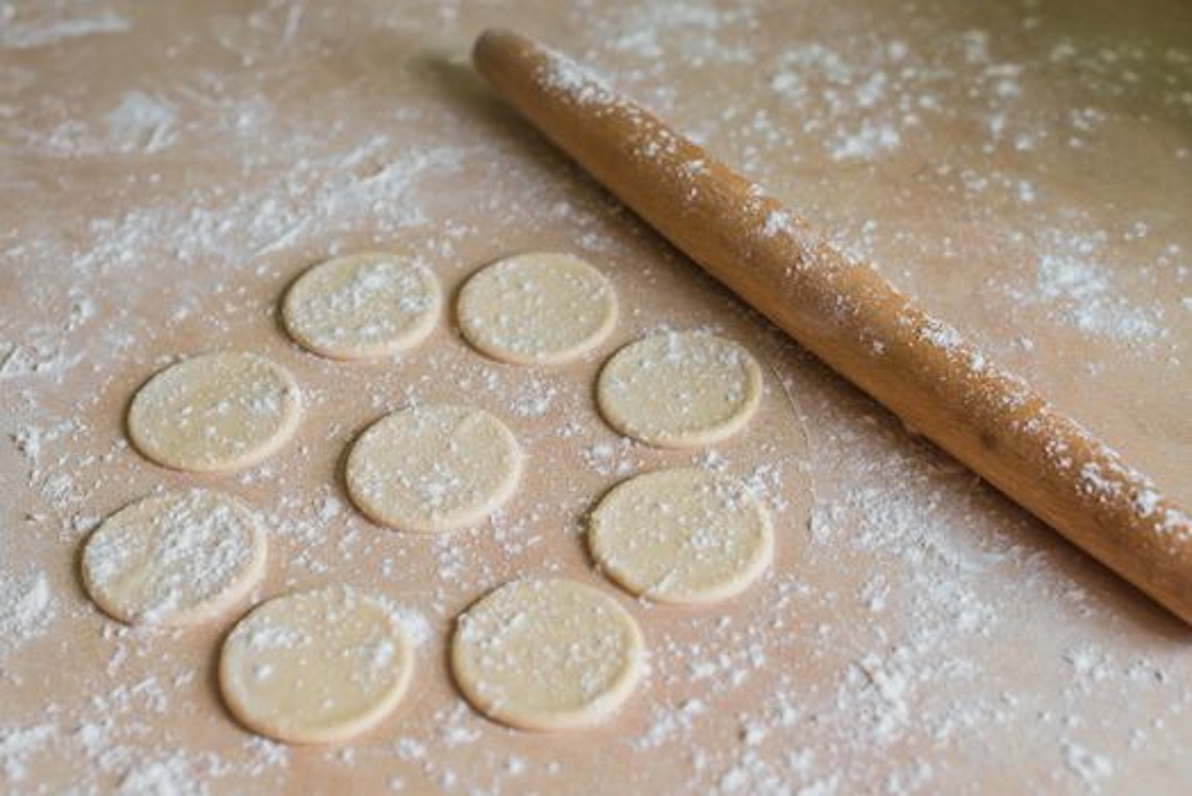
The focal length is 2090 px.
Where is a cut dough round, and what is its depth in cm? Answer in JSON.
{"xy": [315, 667], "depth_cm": 68.5}
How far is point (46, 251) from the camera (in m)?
0.842
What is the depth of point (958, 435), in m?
0.727
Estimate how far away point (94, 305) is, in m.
0.818
